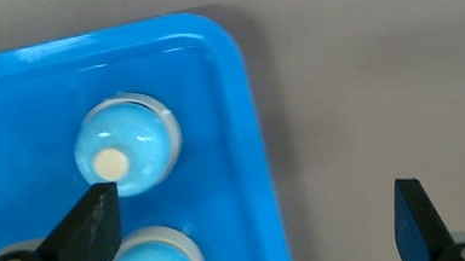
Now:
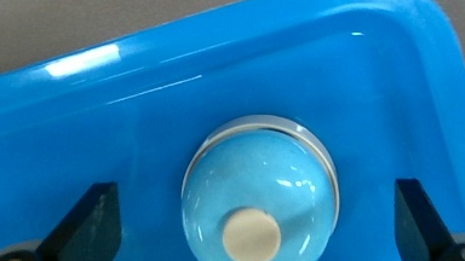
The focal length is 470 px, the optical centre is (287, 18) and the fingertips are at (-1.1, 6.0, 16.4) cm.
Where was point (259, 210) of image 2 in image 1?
[117, 150]
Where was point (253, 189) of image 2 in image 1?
[115, 138]
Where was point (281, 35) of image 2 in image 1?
[140, 48]
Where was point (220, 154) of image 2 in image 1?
[102, 116]
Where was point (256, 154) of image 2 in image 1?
[121, 118]
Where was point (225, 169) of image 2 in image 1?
[102, 125]
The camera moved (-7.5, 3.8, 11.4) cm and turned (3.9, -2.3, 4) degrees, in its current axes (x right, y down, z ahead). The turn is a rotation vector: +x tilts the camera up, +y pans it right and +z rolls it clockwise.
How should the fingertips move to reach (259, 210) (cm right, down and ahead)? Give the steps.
In image 1: (117, 150)
Lens distortion: small
Corrected for the turn = (117, 150) rotated by (-3.9, 2.3, -4) degrees = (145, 194)
Disparity in x = 145 − 259 = -114 px
Pixels from centre = 145 − 287 = -142 px
Depth = (focal length × move right − pixels from centre × move ahead) / disparity = (470 × (-7.5) − (-142) × 11.4) / (-114) = (-3525 − (-1618.8)) / (-114) = -1906.2 / (-114) = 16.7 cm
Right of the camera = (x − centre x) × depth / focal length = (259 − 287) × 16.7 / 470 = -1.0 cm
Down from the camera = (y − centre y) × depth / focal length = (210 − 18) × 16.7 / 470 = 6.8 cm
From the fingertips = (right, down, depth) − fingertips = (-1.0, 6.8, 16.7) − (-1.1, 6.0, 16.4) = (0.1, 0.8, 0.3) cm
Between the fingers? yes
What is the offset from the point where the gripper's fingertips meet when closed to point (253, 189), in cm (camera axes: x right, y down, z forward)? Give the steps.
In image 1: (115, 138)
Lens distortion: small
Corrected for the turn = (115, 138) rotated by (-3.9, 2.3, -4) degrees = (143, 182)
Disparity in x = 143 − 253 = -110 px
Pixels from centre = 143 − 287 = -144 px
Depth = (focal length × move right − pixels from centre × move ahead) / disparity = (470 × (-7.5) − (-144) × 11.4) / (-110) = (-3525 − (-1641.6)) / (-110) = -1883.4 / (-110) = 17.1 cm
Right of the camera = (x − centre x) × depth / focal length = (253 − 287) × 17.1 / 470 = -1.2 cm
Down from the camera = (y − centre y) × depth / focal length = (189 − 18) × 17.1 / 470 = 6.2 cm
From the fingertips = (right, down, depth) − fingertips = (-1.2, 6.2, 17.1) − (-1.1, 6.0, 16.4) = (-0.1, 0.2, 0.7) cm
Between the fingers? maybe
